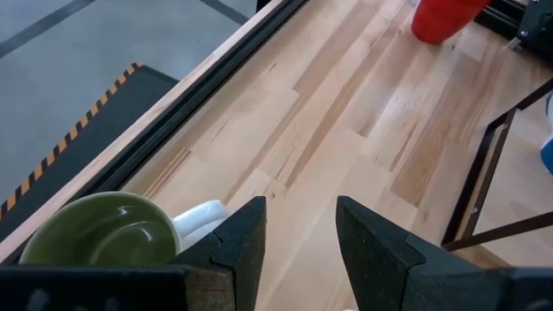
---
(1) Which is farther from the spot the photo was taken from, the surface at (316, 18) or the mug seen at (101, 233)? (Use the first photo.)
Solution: The surface at (316, 18)
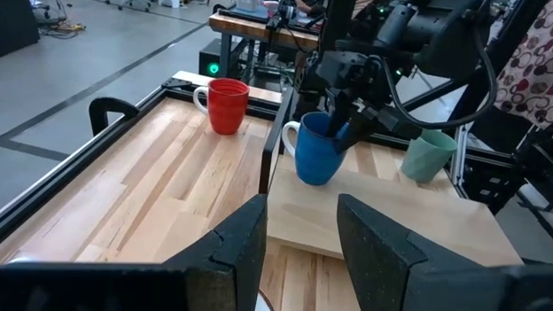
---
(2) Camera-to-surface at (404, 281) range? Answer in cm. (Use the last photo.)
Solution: Around 6.1 cm
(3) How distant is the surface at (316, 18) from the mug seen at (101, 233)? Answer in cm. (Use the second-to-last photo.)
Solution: Around 39.7 cm
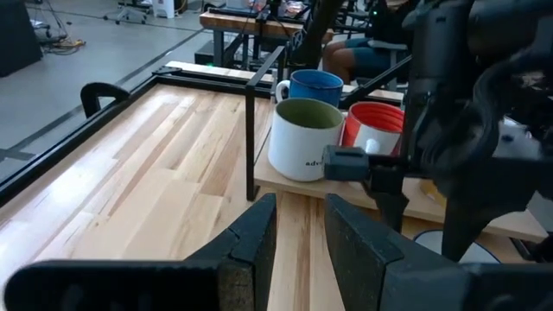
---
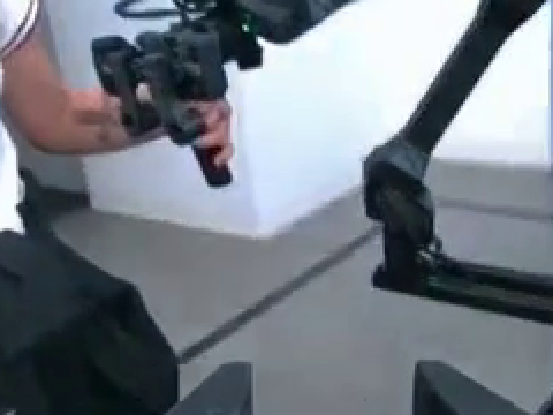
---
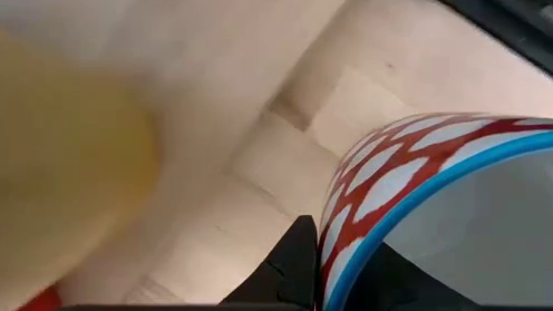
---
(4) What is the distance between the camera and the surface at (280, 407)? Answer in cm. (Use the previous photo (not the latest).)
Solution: Around 215.3 cm
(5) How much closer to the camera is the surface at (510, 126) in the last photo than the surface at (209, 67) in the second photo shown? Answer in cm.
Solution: 208.8 cm
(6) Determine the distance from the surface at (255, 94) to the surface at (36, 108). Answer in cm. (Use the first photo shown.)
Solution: Around 134.6 cm
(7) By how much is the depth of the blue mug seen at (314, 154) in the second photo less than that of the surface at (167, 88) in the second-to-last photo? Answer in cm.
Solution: 30.4 cm
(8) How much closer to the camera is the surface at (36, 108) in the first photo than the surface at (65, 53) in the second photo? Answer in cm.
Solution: 167.5 cm
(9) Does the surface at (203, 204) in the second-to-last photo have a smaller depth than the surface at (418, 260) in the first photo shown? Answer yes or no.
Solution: No
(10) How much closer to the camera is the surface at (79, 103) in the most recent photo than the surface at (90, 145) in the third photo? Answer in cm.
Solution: 38.5 cm
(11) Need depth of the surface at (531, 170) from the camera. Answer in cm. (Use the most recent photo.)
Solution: Around 10.9 cm
